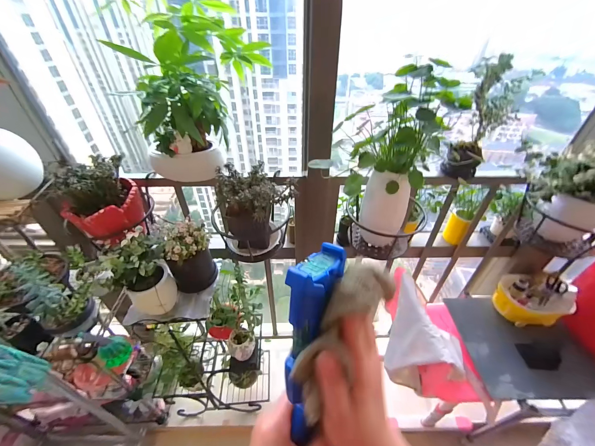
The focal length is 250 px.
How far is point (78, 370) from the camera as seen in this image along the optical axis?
3.518ft

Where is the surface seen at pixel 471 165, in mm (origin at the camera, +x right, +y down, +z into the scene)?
(549, -180, 795)

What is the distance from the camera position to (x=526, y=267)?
1.146 meters

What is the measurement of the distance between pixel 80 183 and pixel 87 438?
51.70 inches

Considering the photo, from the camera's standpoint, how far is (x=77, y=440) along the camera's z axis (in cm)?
114.1

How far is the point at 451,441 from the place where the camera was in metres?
1.157

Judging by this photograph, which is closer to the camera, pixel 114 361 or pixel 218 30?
pixel 218 30

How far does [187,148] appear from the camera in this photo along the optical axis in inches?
26.66

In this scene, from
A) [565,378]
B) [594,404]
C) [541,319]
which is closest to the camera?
[594,404]

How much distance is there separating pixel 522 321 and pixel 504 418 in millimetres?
362

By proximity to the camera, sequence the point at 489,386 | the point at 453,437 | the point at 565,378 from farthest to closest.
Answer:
1. the point at 489,386
2. the point at 453,437
3. the point at 565,378

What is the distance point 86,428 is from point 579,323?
7.283 feet

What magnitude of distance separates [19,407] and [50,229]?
0.827 meters

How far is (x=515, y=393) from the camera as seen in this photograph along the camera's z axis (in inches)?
57.95

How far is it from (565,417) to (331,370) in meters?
1.158

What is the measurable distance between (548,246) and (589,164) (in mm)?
251

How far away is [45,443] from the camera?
1.089 metres

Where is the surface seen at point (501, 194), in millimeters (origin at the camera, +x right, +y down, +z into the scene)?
(737, -104, 913)

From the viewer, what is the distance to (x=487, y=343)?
150.2cm

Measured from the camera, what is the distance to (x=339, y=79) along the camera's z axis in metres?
0.989

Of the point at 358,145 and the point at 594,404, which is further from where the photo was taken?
the point at 594,404

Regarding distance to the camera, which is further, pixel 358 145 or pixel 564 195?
pixel 564 195

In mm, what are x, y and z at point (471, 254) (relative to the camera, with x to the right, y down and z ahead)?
(755, 136, 1096)
